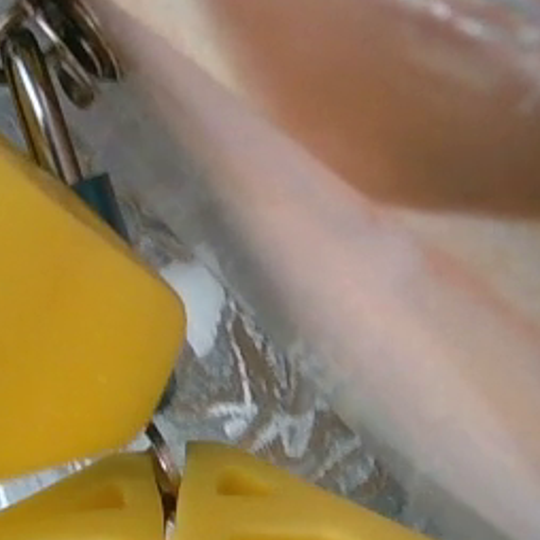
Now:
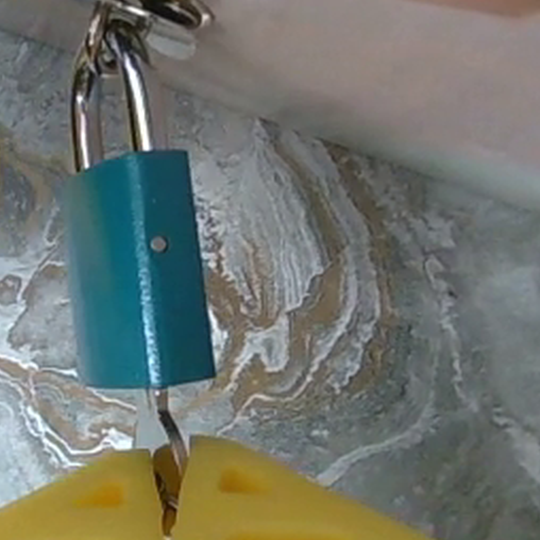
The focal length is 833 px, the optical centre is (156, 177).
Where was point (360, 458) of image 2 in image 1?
out of view
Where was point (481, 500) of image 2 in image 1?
out of view
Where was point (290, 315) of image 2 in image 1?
[317, 413]
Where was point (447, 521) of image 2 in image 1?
out of view
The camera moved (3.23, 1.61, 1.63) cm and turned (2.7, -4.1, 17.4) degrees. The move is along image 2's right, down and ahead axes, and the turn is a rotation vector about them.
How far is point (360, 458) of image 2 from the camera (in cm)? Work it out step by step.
In image 1: out of view, so can't triangulate
Depth by eye ≈ 11.9 cm
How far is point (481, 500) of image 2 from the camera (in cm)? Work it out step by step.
In image 1: out of view, so can't triangulate
Depth by eye ≈ 10.8 cm
